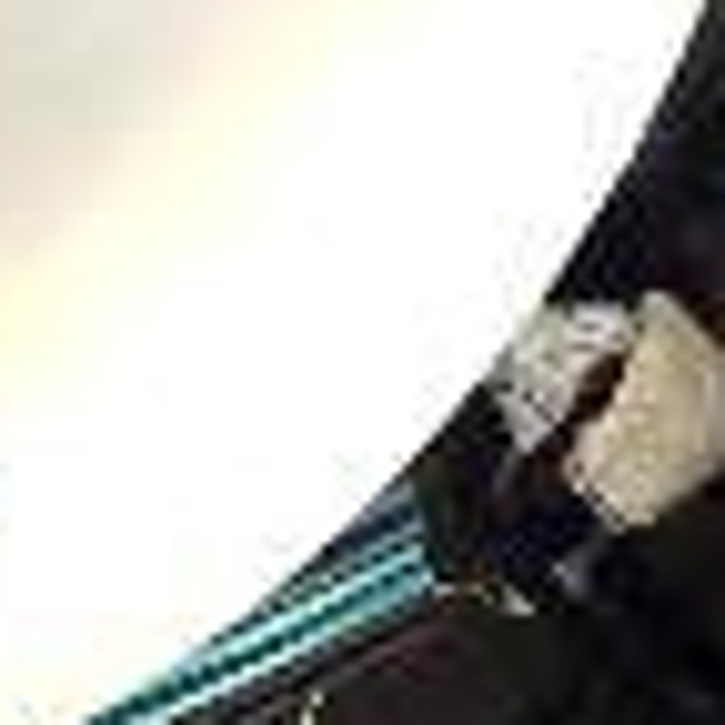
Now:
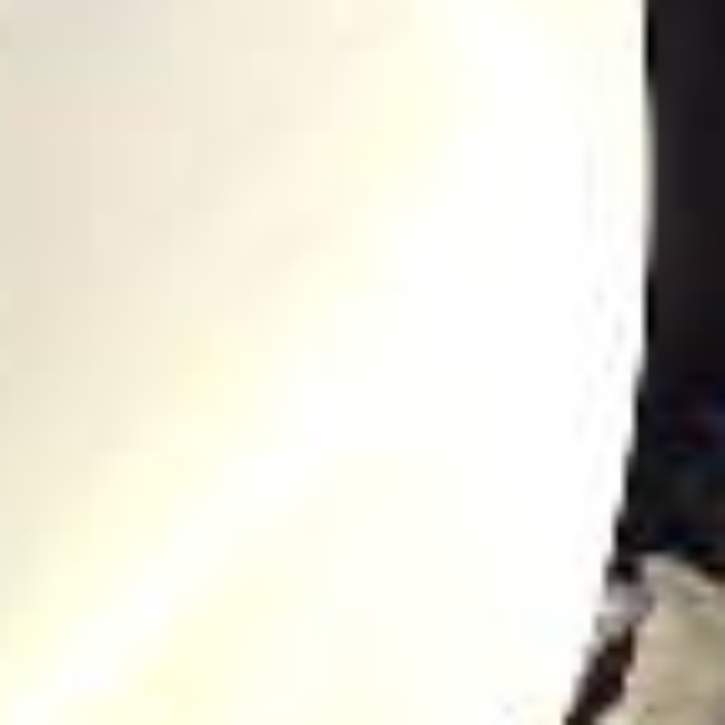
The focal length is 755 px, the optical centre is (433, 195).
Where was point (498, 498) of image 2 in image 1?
out of view
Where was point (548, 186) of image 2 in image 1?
out of view
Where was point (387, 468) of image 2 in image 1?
out of view
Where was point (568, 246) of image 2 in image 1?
out of view
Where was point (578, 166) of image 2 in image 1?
out of view
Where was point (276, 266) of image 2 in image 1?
out of view
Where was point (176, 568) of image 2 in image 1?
out of view
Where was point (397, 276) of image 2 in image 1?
out of view
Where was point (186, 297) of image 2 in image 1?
out of view
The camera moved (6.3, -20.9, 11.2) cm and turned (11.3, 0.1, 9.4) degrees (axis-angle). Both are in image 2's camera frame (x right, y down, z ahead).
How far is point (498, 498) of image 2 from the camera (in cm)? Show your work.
Same point in image 1: out of view, so can't triangulate
Depth by eye ≈ 17.8 cm
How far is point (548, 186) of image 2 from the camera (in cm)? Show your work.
Same point in image 1: out of view, so can't triangulate
Depth by eye ≈ 17.9 cm
